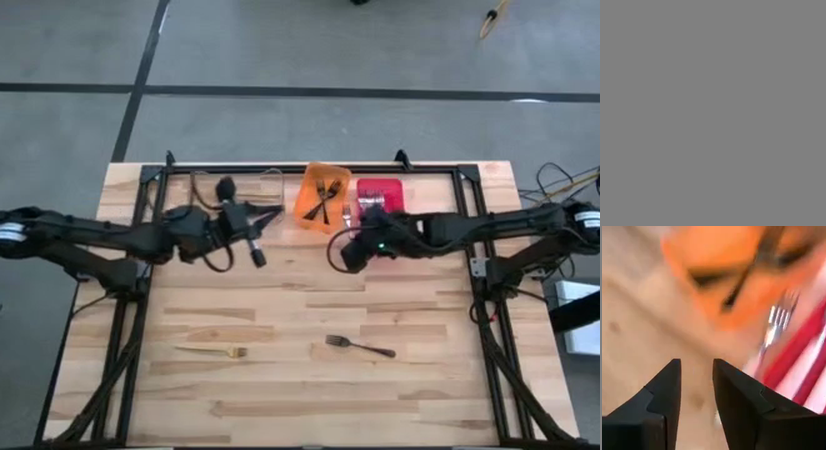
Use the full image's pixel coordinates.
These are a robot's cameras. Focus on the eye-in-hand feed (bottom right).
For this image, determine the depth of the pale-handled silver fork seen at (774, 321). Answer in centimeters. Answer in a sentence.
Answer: In this image, the depth of the pale-handled silver fork seen at (774, 321) is roughly 28.2 cm.
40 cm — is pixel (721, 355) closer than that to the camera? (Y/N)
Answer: Y
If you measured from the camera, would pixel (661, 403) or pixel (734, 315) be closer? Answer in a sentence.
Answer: From the camera's viewpoint, the closer of pixel (661, 403) and pixel (734, 315) is pixel (661, 403).
